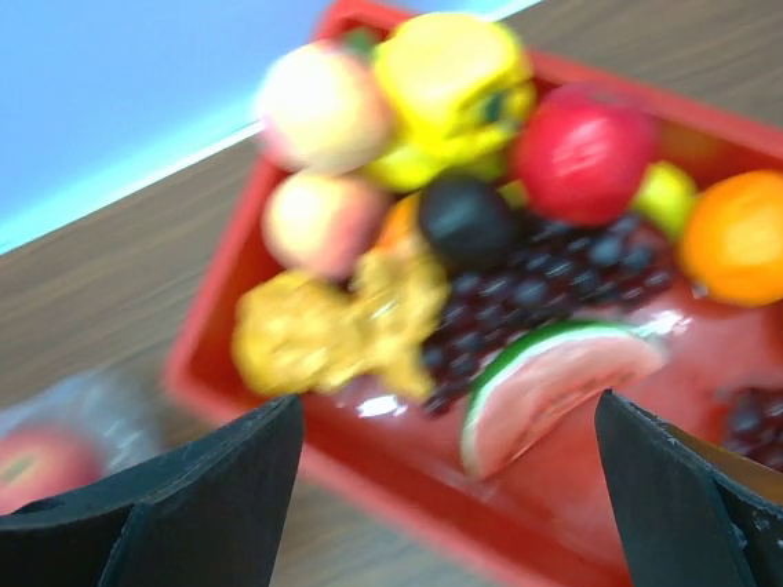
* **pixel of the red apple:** x=586, y=152
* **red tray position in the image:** x=455, y=517
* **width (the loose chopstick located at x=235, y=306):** Can't see any loose chopstick.
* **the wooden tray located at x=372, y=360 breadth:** Not in view.
